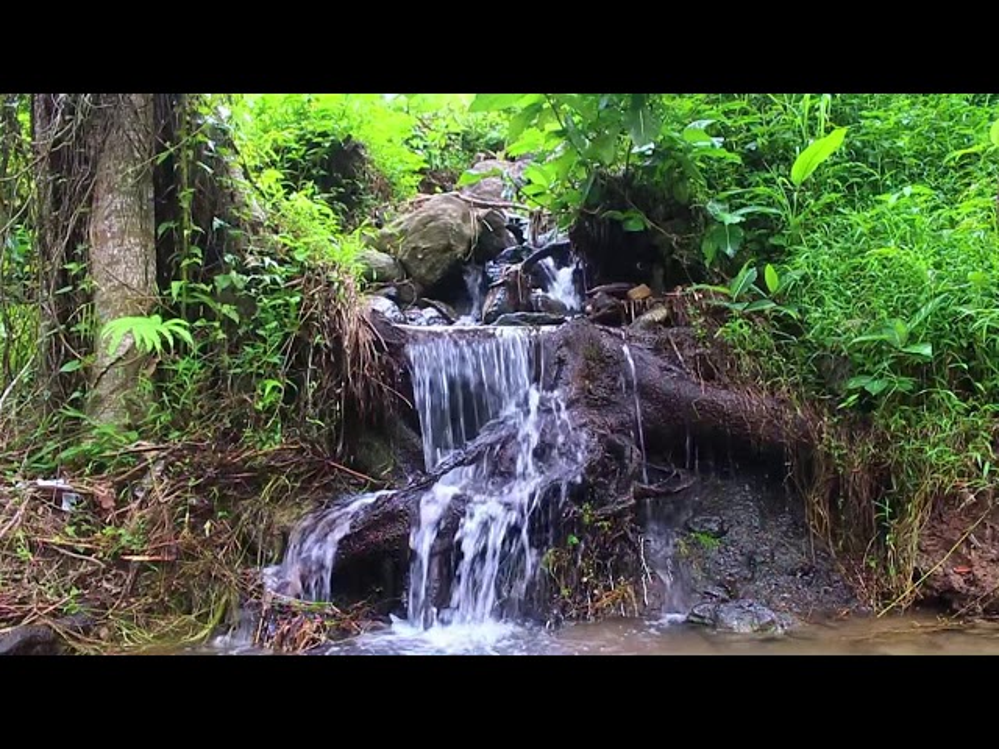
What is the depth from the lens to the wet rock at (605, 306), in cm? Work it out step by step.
Opposite edges: (585, 308), (624, 308)
Physical span parallel to the image plane ≈ 25.6 cm
Span in the image = 624 − 585 = 39 px
Focal length ≈ 660 px
Depth = focal length × physical span ÷ span in the image = 660 × 25.6 ÷ 39 = 433.2 cm
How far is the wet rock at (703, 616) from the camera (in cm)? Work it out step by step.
Opposite edges: (686, 615), (716, 615)
Physical span parallel to the image plane ≈ 13.9 cm
Span in the image = 716 − 686 = 30 px
Depth = focal length × physical span ÷ span in the image = 660 × 13.9 ÷ 30 = 305.8 cm
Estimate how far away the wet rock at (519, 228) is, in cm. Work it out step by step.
Opposite edges: (517, 215), (517, 244)
Physical span parallel to the image plane ≈ 28.2 cm
Span in the image = 244 − 215 = 29 px
Depth = focal length × physical span ÷ span in the image = 660 × 28.2 ÷ 29 = 641.8 cm
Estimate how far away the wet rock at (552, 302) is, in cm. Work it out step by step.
Opposite edges: (531, 299), (567, 305)
Physical span parallel to the image plane ≈ 28.6 cm
Span in the image = √((567 − 531)² + (305 − 299)²) = 36 px
Depth = focal length × physical span ÷ span in the image = 660 × 28.6 ÷ 36 = 524.3 cm
